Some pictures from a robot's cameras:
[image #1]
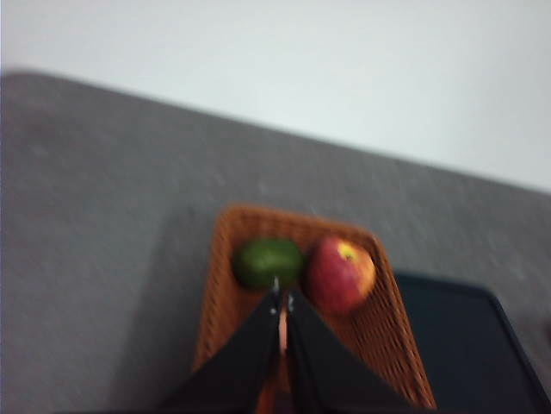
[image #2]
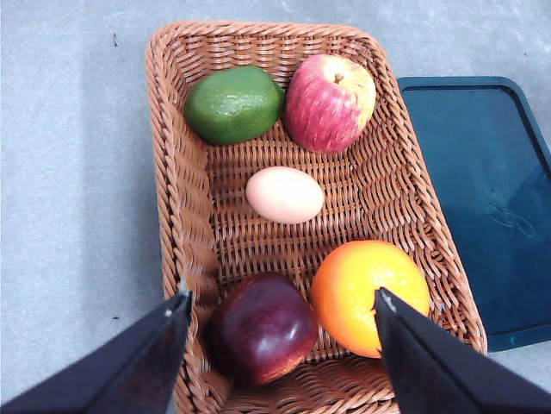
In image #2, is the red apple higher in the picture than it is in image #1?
yes

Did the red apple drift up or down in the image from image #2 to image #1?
down

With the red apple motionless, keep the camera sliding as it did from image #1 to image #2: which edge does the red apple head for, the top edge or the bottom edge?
the top edge

